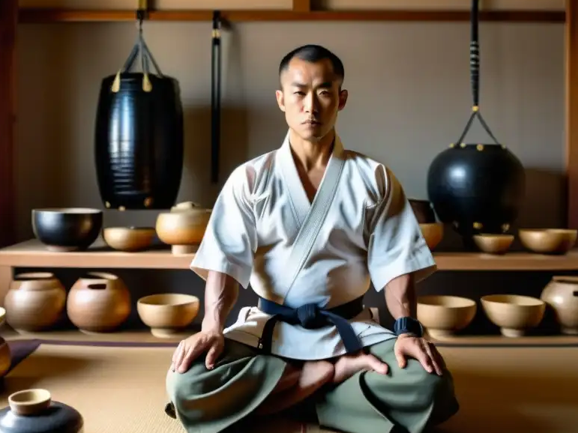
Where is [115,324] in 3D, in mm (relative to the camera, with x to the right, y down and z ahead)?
(-906, 567, 3816)

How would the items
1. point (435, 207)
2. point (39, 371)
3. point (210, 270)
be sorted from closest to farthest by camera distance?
point (210, 270), point (39, 371), point (435, 207)

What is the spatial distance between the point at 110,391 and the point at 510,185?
8.18ft

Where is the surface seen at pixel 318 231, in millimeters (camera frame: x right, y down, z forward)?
(103, 50, 2471)

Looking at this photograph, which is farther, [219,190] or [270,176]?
[219,190]

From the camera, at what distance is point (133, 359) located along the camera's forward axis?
10.7 ft

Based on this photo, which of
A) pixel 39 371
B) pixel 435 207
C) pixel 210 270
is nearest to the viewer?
pixel 210 270

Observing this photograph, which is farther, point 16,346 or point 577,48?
point 577,48

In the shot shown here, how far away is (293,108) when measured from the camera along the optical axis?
244 centimetres

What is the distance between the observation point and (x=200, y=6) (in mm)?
4583

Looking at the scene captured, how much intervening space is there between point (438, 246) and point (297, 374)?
2296 millimetres

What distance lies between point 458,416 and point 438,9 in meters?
2.90

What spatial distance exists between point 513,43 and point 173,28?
2180 millimetres

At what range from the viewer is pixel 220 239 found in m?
2.52

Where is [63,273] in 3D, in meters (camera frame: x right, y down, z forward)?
(-1.45, 0.37, 4.71)

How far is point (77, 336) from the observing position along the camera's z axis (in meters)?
3.79

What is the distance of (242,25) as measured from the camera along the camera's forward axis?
460 cm

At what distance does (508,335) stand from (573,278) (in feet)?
1.67

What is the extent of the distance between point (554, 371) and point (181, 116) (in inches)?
101

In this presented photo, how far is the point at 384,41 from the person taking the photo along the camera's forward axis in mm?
4580

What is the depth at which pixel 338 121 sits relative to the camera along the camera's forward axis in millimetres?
4646

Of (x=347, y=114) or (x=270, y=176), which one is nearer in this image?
(x=270, y=176)

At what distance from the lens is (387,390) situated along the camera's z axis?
2275mm
